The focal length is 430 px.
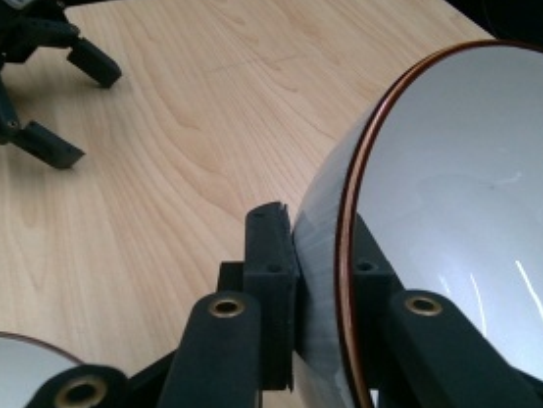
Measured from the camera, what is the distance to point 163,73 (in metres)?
0.38

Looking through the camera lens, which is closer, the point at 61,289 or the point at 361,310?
the point at 361,310

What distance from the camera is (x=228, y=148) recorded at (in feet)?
1.09

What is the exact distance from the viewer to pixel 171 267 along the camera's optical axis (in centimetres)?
26.4

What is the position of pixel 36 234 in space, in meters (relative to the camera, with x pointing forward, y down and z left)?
(0.270, 0.019, 0.151)

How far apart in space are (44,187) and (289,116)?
0.20 metres

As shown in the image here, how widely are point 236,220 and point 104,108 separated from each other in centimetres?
15.5

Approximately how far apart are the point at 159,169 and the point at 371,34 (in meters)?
0.28

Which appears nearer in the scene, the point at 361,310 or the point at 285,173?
the point at 361,310

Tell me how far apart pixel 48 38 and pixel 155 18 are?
0.479ft

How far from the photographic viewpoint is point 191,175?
31.2 centimetres

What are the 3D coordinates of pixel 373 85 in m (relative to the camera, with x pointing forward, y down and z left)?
(0.397, -0.110, -0.094)

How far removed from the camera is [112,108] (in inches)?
13.74

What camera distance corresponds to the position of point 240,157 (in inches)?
12.85

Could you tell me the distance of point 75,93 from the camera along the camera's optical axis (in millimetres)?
356

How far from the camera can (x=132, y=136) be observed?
33.1cm

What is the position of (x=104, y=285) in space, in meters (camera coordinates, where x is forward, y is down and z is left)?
(0.253, 0.049, 0.100)

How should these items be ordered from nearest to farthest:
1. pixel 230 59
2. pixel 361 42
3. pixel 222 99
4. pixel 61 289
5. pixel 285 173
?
pixel 61 289
pixel 285 173
pixel 222 99
pixel 230 59
pixel 361 42

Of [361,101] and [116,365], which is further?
[361,101]

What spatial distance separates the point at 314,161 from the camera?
330mm

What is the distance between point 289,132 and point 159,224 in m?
0.13

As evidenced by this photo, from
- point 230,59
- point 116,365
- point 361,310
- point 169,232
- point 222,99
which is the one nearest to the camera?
point 361,310

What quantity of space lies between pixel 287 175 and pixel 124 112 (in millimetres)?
145
